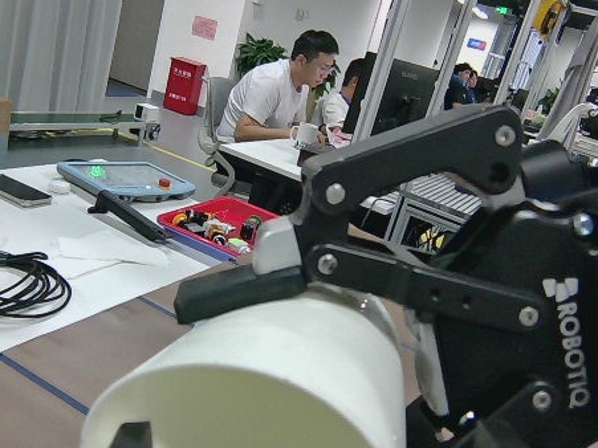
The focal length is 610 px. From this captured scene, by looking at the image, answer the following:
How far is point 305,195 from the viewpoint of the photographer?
0.582 feet

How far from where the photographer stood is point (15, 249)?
108.1cm

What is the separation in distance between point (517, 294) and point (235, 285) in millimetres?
79

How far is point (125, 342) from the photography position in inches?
30.26

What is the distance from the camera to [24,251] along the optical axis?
1.086 m

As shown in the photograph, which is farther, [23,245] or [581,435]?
[23,245]

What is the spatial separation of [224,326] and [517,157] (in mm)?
94

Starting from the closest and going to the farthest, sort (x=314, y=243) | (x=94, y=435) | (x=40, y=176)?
(x=94, y=435), (x=314, y=243), (x=40, y=176)

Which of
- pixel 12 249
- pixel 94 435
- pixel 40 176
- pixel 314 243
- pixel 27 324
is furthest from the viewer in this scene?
pixel 40 176

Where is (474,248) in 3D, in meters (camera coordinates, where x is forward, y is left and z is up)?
(0.185, -0.052, -0.007)

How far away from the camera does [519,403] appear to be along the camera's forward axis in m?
0.180

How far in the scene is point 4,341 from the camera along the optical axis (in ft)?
2.715

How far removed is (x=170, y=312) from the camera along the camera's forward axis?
0.869 metres

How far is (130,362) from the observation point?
732 mm

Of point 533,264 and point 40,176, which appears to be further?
point 40,176

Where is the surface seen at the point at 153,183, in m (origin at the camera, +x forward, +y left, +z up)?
(1.508, 0.361, 0.100)

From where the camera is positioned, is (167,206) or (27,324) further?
(167,206)

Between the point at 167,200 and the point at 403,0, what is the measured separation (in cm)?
70.3

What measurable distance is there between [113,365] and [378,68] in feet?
2.900

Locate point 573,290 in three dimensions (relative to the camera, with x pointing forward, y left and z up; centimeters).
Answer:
(18.1, -7.9, -1.9)

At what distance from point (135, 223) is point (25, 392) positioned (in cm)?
68.1

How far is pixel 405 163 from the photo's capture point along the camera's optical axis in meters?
0.171

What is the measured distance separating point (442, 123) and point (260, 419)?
9.2 centimetres
